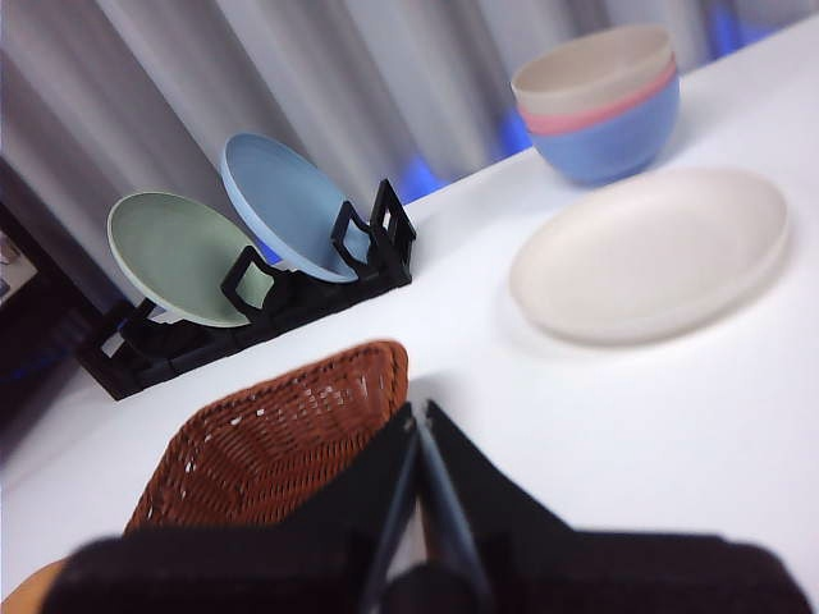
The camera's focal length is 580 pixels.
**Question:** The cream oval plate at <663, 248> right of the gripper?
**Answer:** yes

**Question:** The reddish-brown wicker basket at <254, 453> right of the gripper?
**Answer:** no

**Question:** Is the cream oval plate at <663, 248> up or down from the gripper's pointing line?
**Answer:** down

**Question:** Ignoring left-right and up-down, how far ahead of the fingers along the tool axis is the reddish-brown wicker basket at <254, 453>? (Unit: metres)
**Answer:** 0.283 metres

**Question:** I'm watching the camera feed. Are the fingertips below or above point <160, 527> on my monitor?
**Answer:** above

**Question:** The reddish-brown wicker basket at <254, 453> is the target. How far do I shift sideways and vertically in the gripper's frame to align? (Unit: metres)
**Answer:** left 0.132 metres, down 0.205 metres

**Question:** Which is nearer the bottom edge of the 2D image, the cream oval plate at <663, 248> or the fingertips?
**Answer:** the fingertips

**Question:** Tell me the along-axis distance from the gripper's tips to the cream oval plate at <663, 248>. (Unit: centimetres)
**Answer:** 33.4 centimetres

